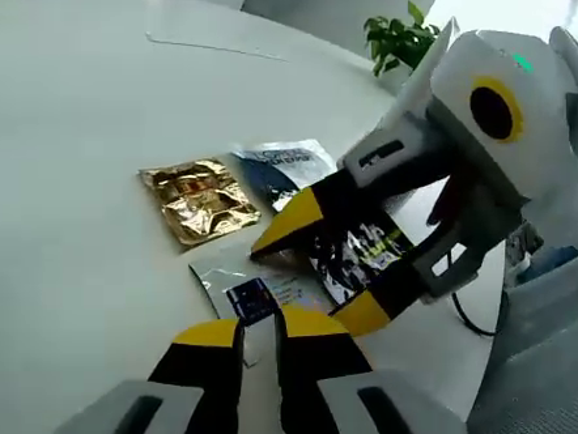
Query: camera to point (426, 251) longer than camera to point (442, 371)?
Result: nope
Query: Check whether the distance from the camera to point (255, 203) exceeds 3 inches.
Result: yep
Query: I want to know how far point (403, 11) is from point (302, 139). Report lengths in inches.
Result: 103.1 inches
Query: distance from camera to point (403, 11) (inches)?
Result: 74.0 inches
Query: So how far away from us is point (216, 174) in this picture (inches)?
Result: 7.6 inches
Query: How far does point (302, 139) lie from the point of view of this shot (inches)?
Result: 11.6 inches
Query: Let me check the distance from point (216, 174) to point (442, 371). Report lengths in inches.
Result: 9.2 inches
